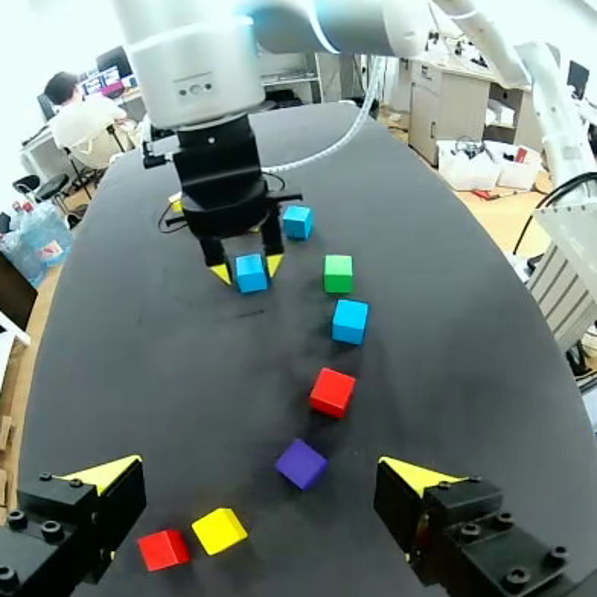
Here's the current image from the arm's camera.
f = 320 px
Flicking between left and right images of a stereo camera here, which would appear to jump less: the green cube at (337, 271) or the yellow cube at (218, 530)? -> the green cube
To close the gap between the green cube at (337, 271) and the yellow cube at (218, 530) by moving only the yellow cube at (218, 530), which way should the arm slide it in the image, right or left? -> right
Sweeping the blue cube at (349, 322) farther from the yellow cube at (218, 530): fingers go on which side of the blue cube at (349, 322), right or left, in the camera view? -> left
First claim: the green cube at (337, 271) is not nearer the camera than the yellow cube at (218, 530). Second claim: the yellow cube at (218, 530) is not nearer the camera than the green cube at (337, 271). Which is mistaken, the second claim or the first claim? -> the second claim
